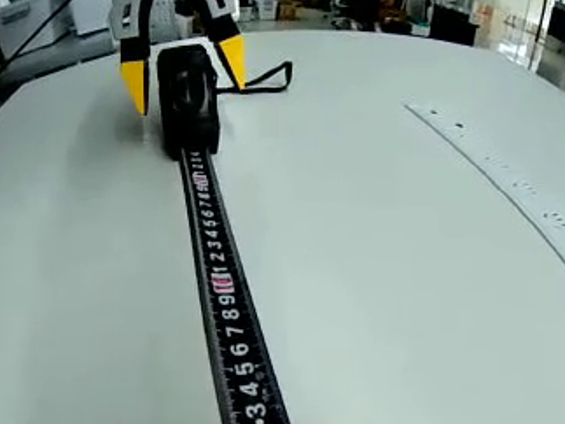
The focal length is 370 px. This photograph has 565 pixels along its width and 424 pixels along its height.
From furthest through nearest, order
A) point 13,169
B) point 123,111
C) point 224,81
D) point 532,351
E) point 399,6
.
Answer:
point 399,6
point 224,81
point 123,111
point 13,169
point 532,351

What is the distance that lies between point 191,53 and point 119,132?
12.4cm

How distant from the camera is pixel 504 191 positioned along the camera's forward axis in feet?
0.91

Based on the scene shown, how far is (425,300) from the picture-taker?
186 millimetres

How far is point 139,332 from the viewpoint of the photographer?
0.546ft

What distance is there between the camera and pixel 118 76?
0.51 meters

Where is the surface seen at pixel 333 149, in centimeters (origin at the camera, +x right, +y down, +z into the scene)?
(4.2, -5.3, 30.7)

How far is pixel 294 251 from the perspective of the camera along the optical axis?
0.695ft

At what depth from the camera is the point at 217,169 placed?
0.28 metres

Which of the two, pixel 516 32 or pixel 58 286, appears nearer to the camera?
pixel 58 286

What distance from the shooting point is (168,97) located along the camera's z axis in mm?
274

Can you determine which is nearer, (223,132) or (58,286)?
(58,286)

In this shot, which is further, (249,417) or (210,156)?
(210,156)

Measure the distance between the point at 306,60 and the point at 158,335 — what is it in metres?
0.48

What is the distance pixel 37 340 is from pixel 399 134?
33.6cm

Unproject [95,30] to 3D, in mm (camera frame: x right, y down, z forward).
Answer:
(-680, -726, 1157)

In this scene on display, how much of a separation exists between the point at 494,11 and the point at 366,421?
627.1 centimetres

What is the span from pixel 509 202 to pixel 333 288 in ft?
0.61

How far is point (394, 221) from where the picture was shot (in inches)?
9.29

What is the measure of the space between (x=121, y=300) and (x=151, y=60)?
0.52 m

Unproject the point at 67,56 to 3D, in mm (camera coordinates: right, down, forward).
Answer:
(-723, -582, 1055)

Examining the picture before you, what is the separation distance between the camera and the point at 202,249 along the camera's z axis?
20.1 centimetres

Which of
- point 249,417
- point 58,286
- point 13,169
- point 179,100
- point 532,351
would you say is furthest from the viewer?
point 13,169
